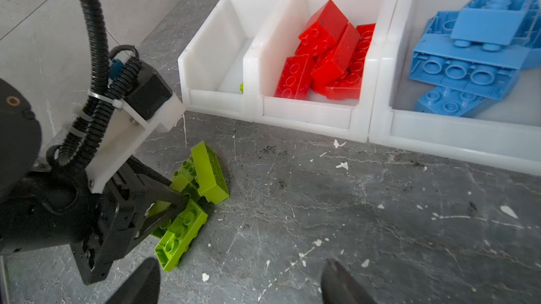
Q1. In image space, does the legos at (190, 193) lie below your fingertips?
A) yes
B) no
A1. B) no

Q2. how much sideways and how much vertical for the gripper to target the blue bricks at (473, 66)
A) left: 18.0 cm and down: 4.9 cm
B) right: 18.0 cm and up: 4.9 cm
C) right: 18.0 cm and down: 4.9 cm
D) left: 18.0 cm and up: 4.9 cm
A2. B) right: 18.0 cm and up: 4.9 cm

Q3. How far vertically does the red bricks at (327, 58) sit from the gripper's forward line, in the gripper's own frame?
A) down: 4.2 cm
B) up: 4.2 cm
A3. B) up: 4.2 cm

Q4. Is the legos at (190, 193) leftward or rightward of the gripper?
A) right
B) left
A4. B) left

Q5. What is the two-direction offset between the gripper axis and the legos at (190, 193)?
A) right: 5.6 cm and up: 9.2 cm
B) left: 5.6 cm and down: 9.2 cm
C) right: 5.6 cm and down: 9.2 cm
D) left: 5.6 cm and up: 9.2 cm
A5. B) left: 5.6 cm and down: 9.2 cm

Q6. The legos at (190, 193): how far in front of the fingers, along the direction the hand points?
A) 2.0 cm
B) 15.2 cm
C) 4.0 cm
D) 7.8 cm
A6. B) 15.2 cm

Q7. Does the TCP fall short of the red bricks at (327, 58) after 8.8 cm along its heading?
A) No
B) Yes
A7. B) Yes

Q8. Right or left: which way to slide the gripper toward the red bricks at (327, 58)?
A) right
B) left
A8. A) right

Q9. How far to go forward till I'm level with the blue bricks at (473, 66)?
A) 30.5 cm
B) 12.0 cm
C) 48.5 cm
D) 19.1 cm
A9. B) 12.0 cm

